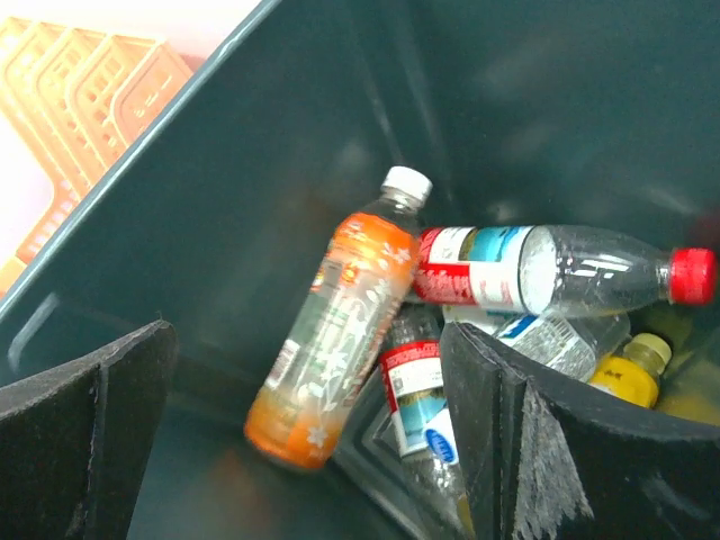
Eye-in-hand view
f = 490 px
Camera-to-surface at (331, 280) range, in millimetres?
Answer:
I'd estimate 316 mm.
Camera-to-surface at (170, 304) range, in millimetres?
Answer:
I'd estimate 287 mm.
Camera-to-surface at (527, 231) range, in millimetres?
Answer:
I'd estimate 334 mm.
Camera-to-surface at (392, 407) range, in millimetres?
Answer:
I'd estimate 387 mm.
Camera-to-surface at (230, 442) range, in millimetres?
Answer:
I'd estimate 304 mm.
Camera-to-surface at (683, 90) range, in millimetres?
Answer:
I'd estimate 230 mm.
